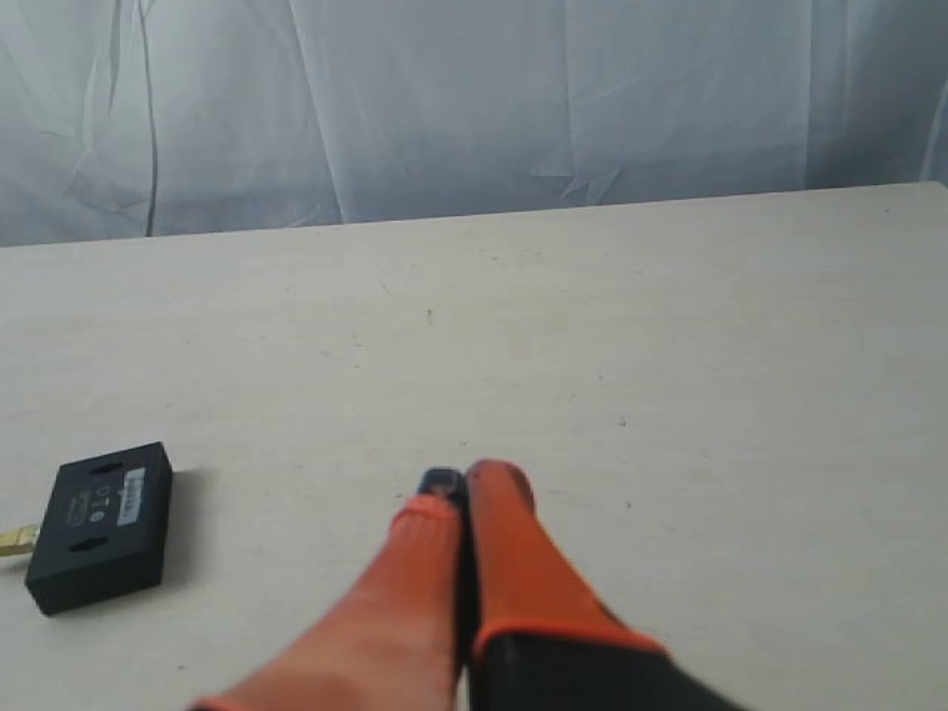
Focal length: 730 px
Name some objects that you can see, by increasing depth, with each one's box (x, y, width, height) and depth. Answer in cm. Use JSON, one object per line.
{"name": "black rectangular box", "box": [25, 443, 148, 172], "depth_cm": 34.2}
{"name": "white plastic sheet", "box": [0, 0, 948, 244], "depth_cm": 74.4}

